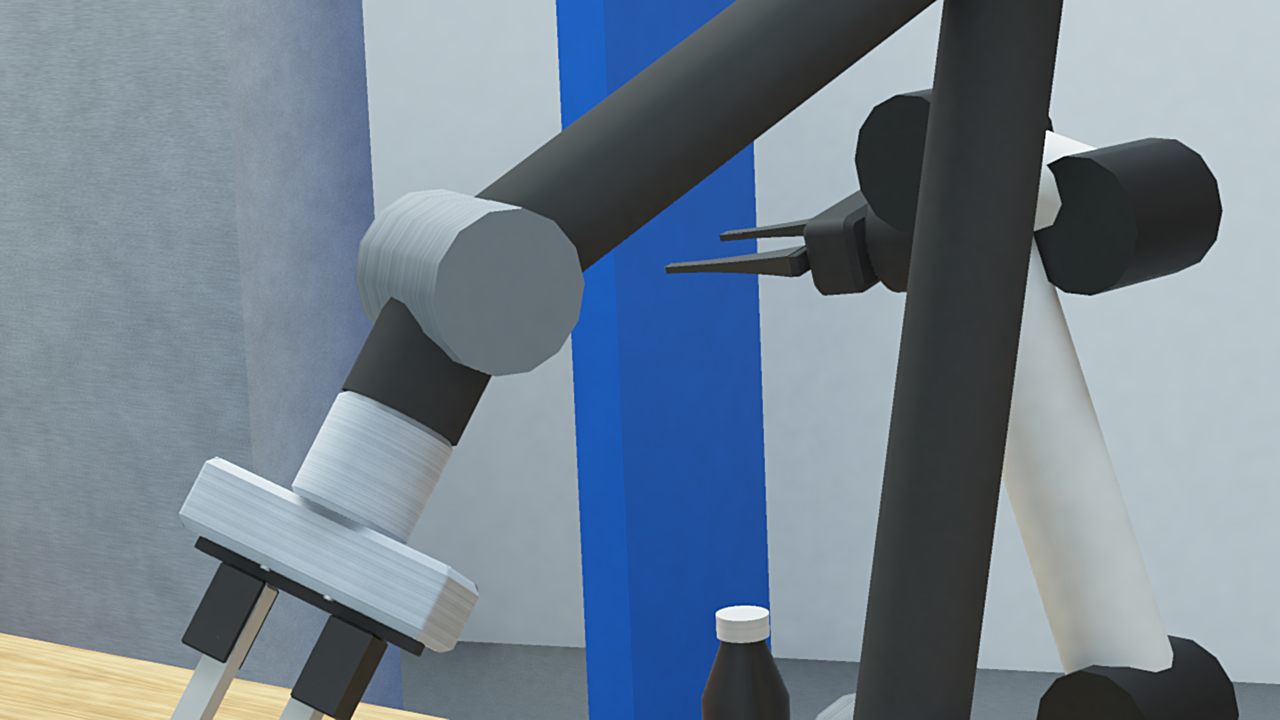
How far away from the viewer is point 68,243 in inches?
162.87

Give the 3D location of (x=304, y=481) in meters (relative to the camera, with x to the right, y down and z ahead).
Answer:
(-0.149, 0.054, 1.412)

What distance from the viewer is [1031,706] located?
512.3 centimetres

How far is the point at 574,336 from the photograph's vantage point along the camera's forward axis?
13.844 ft

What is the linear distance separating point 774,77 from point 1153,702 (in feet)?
1.48

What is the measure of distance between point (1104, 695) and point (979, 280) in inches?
11.47

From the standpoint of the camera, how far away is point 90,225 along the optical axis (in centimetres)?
410.6

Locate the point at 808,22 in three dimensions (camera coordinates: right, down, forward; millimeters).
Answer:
(78, -157, 1477)

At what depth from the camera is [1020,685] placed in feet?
17.18

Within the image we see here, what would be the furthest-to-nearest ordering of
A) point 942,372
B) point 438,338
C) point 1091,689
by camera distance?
point 1091,689 → point 942,372 → point 438,338

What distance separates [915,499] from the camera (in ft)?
5.12

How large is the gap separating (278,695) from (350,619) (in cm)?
85.2

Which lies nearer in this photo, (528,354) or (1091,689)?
(528,354)

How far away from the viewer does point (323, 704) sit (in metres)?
1.40

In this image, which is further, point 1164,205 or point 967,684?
point 1164,205

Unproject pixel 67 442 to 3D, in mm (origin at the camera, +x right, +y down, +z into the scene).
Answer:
(-759, 109, 4207)

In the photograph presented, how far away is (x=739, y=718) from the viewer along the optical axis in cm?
179.2

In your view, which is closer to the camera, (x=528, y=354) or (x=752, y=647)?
(x=528, y=354)

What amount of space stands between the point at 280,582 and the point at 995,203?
1.295 feet

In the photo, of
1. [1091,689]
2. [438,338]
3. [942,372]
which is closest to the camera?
[438,338]

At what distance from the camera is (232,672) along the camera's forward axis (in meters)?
1.42

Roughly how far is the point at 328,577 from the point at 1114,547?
0.52 m

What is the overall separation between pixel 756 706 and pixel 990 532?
0.27m
